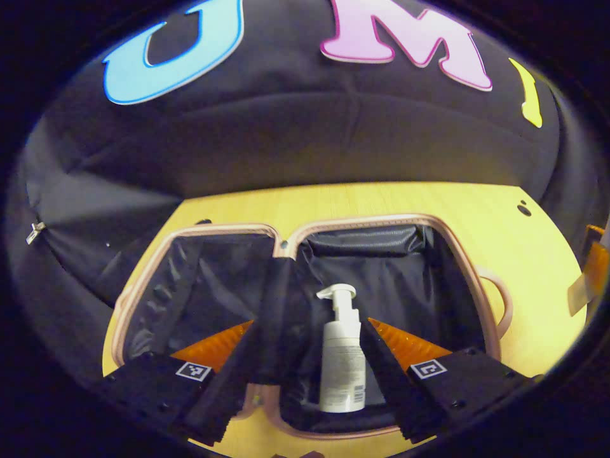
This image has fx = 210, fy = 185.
Q: Where along the depth axis is the white pump bottle at [341, 356], counting from the camera?
A: 161 mm.
Q: How far does the camera sit from the point at [298, 111]?
A: 297 mm.
Q: Is the suitcase at [347, 226] more remote from the camera than the point at [257, 193]?
A: No.
Q: is the point at [340, 182] behind the point at [194, 102] depth-wise
A: Yes.
Q: Camera-to-point at [396, 331] range?
A: 113 mm.
Q: From this vantage point, how far off is the point at [283, 327]?
A: 189 mm.
Q: How far does the point at [471, 300] lie from the point of view of this shot?
A: 163 mm.
Q: how far between the white pump bottle at [341, 356] and the suitcase at [347, 226]
A: 195 mm.
